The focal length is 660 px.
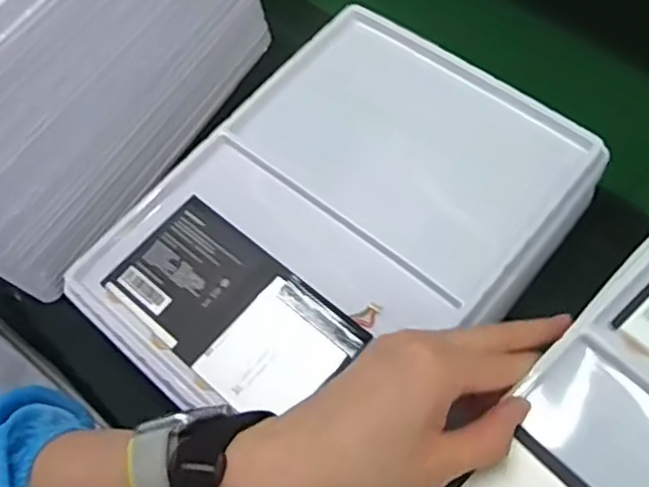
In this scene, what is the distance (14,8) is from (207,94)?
8.36 inches

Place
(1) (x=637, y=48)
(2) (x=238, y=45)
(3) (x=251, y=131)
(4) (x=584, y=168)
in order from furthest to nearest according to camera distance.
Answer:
(1) (x=637, y=48) > (2) (x=238, y=45) > (3) (x=251, y=131) > (4) (x=584, y=168)

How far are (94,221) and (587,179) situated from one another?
1.278 feet

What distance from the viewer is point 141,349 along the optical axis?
0.443 metres

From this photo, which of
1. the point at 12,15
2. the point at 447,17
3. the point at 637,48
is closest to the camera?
the point at 12,15

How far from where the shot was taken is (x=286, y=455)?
0.989ft

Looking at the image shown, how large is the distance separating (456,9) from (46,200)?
2.832 ft

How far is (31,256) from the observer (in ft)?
1.679

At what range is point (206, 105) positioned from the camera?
61.5 centimetres

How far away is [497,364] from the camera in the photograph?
32.9cm

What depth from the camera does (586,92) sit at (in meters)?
1.083

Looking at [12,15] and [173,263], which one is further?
[173,263]

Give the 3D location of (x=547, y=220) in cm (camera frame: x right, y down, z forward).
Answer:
(15.3, -1.6, 44.8)

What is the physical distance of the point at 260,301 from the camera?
17.53 inches

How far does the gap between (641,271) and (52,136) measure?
0.400 m

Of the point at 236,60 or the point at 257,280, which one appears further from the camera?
the point at 236,60

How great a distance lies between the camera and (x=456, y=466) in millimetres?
301

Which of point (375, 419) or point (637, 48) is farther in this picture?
point (637, 48)

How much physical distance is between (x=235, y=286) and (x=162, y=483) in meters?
0.166

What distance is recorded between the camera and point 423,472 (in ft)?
0.970

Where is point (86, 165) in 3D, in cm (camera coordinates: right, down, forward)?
(-18.6, -6.1, 52.0)

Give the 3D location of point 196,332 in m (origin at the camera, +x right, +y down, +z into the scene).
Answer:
(-0.086, 0.060, 0.443)

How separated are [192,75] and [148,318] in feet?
0.769
